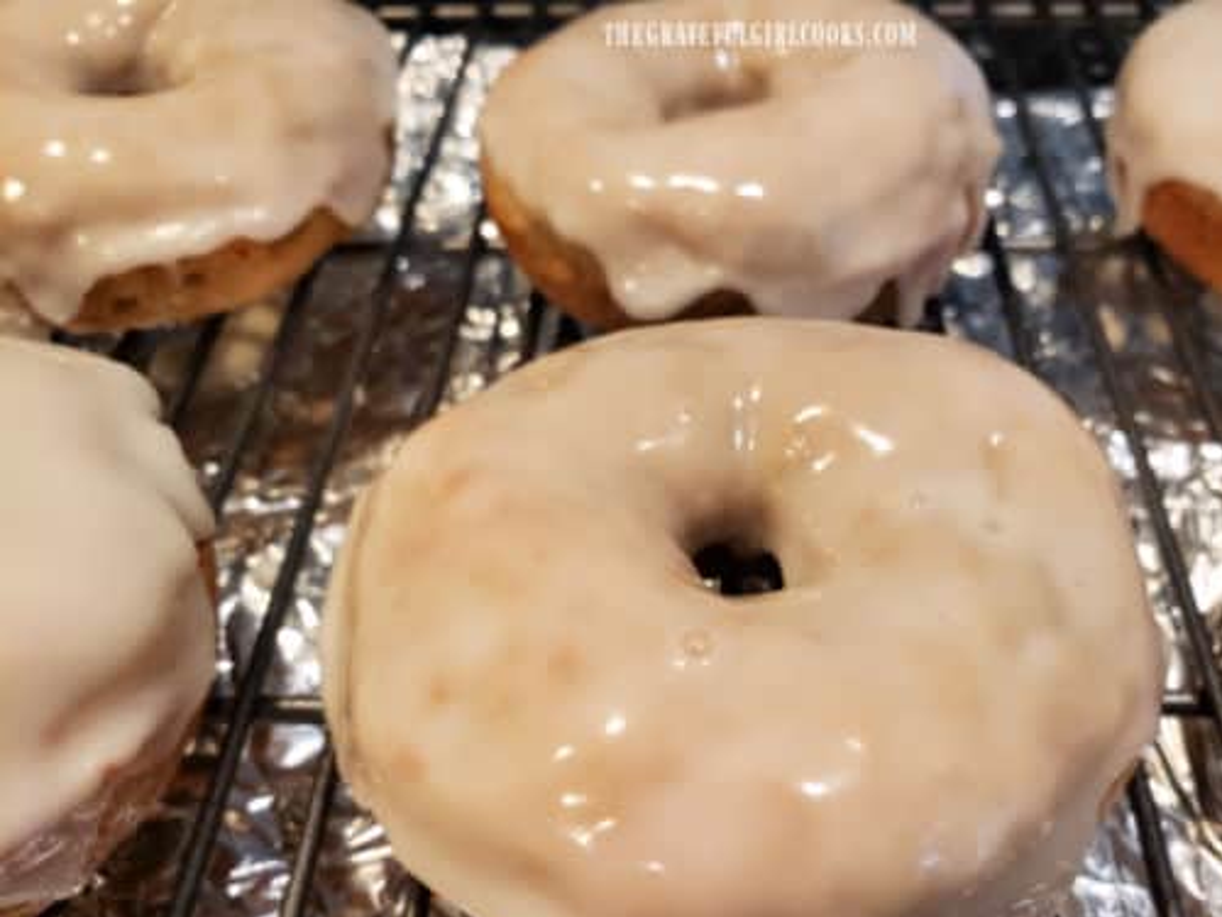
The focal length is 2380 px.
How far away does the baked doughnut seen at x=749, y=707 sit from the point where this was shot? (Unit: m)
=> 0.233
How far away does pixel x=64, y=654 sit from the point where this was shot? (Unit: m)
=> 0.243
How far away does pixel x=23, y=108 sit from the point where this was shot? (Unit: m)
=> 0.308
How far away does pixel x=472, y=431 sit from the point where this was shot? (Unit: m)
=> 0.261
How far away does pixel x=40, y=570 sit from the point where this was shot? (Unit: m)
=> 0.246
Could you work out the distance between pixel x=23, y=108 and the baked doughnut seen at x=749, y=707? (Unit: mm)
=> 140
